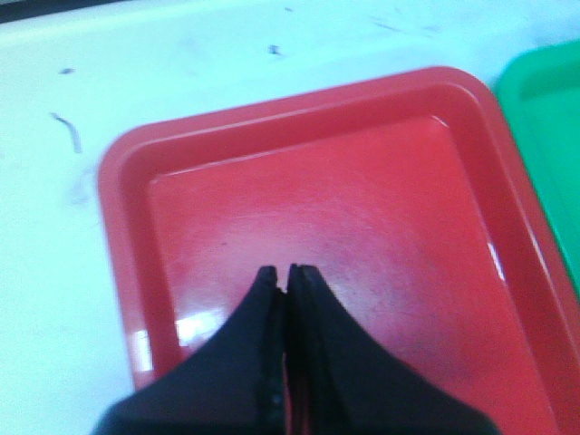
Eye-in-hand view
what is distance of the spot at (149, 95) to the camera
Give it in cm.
Roughly 31.2 cm.
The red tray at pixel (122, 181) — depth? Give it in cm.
I'd estimate 27.0 cm.
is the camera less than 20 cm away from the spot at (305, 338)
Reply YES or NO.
YES
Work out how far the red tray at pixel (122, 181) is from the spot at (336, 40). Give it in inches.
Just about 7.2 in.
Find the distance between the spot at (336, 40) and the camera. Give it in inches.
Looks like 13.0 in.
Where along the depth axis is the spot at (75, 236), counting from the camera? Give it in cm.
28.6 cm, roughly.
